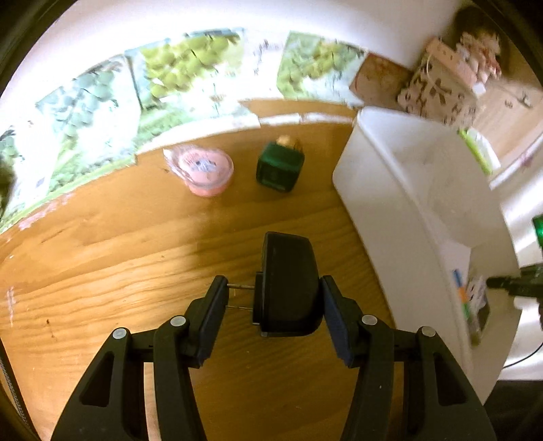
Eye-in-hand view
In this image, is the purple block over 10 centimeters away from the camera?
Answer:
I don't see any purple block in this image.
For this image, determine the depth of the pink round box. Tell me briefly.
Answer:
17.6 centimeters from the camera.
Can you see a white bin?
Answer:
Yes.
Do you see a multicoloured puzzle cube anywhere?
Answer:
No.
